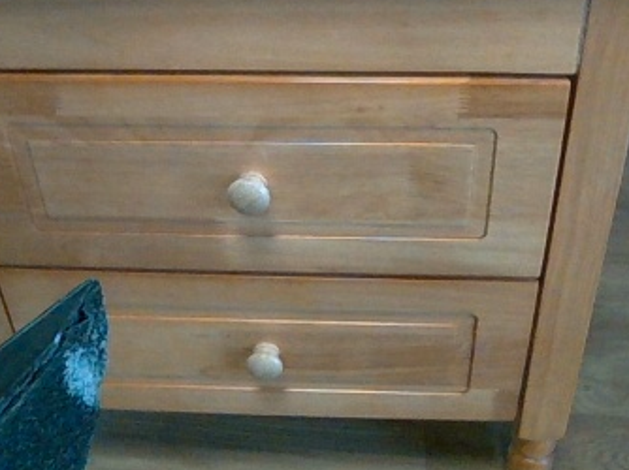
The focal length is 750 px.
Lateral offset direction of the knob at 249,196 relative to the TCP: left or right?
left
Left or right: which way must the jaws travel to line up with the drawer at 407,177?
right
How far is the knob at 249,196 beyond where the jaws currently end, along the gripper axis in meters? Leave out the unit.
0.29
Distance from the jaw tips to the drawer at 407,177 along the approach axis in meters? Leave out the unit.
0.30
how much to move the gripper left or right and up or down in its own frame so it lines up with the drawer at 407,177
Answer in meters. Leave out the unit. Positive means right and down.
0.03, 0.18
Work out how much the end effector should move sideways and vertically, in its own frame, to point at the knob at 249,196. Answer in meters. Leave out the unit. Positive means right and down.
-0.06, 0.19
